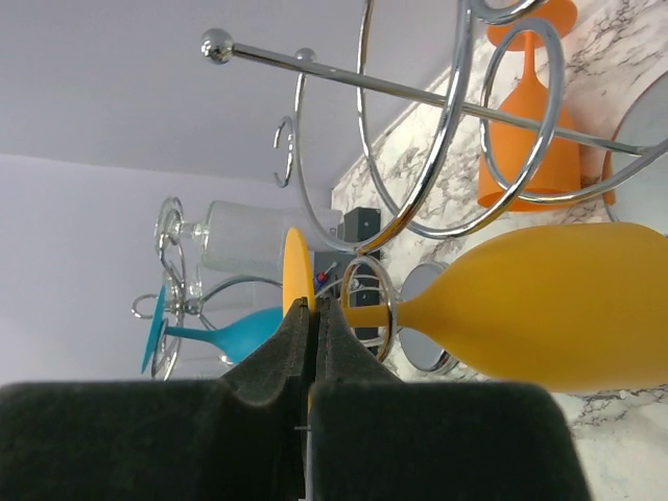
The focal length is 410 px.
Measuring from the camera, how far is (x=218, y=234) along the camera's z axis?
375mm

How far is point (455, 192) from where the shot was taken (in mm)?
527

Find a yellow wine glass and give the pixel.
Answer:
(553, 303)

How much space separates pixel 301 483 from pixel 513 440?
5.4 centimetres

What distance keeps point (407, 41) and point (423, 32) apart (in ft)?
0.079

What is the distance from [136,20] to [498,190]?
1.597ft

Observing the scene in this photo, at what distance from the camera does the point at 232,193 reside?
1027 millimetres

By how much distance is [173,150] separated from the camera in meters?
0.880

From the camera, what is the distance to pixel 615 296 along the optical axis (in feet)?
0.513

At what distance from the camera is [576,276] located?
0.159 m

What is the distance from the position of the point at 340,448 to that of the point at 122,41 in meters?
0.664

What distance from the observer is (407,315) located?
177 millimetres

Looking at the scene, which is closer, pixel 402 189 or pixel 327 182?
pixel 402 189

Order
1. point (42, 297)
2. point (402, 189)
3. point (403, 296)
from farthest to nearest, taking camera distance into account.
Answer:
point (42, 297) → point (402, 189) → point (403, 296)

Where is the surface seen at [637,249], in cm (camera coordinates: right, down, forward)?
(12.1, -0.1, 16.3)

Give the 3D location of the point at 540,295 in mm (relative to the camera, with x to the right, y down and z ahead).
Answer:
(79, 17, 159)

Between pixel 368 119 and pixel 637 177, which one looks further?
pixel 368 119

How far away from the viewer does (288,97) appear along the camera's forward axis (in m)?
0.679
